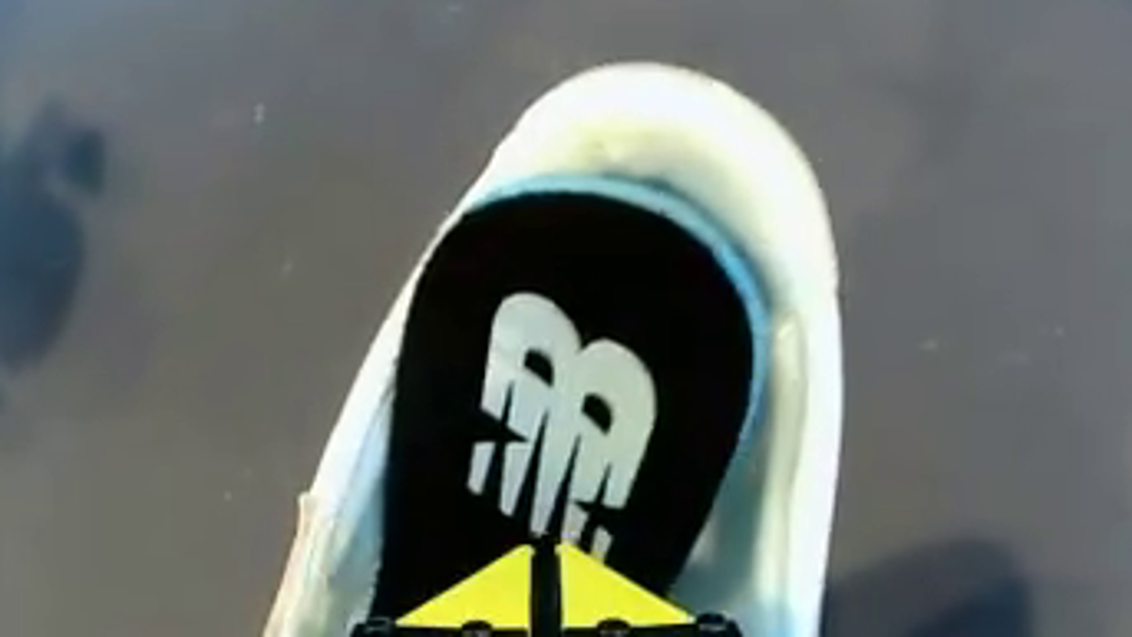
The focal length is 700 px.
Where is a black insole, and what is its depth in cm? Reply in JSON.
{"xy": [572, 391], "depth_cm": 10.8}
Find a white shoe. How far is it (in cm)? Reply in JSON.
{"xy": [661, 127], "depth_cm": 9.0}
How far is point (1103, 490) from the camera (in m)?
0.175
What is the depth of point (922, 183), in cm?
20.8
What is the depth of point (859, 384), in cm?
19.2
